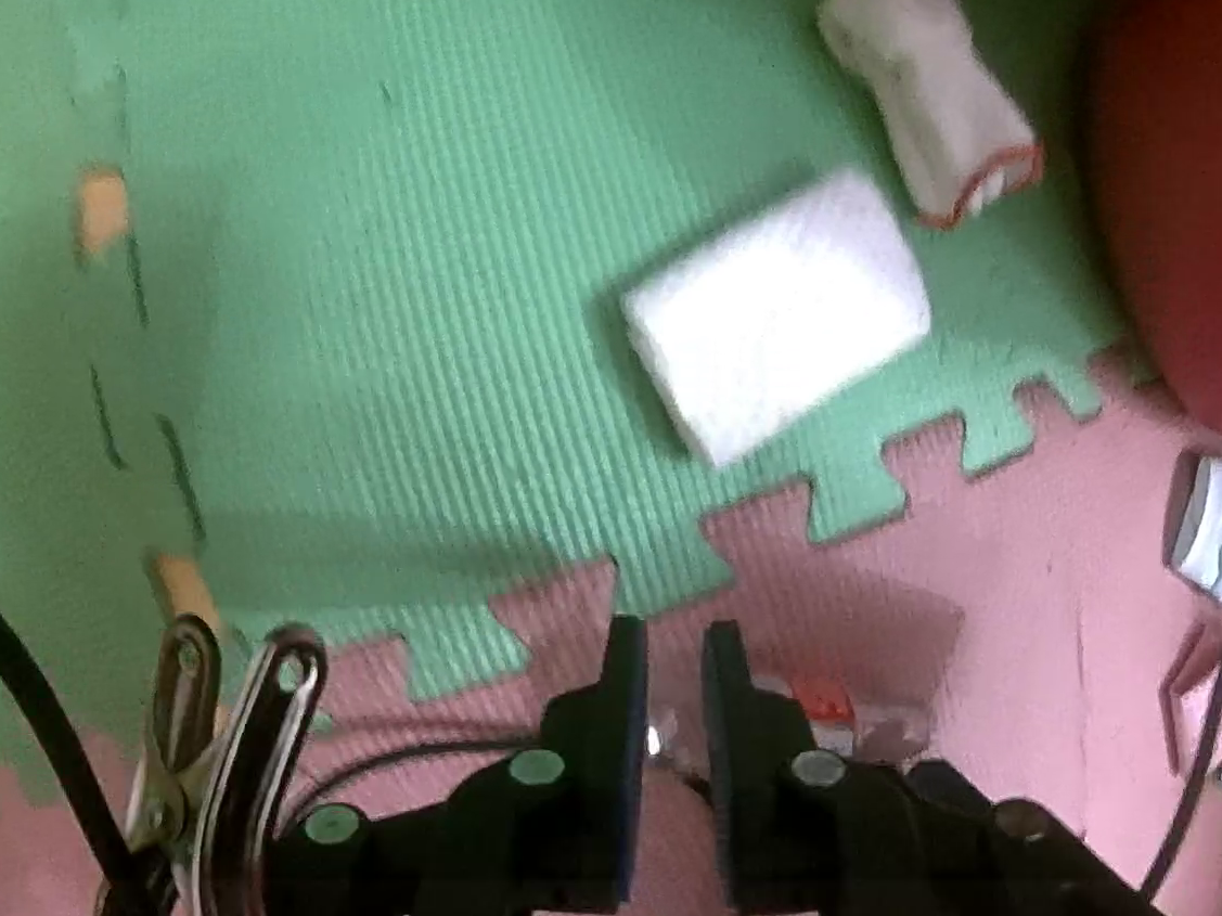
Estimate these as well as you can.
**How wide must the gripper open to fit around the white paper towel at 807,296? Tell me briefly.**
About 4.9 cm across.

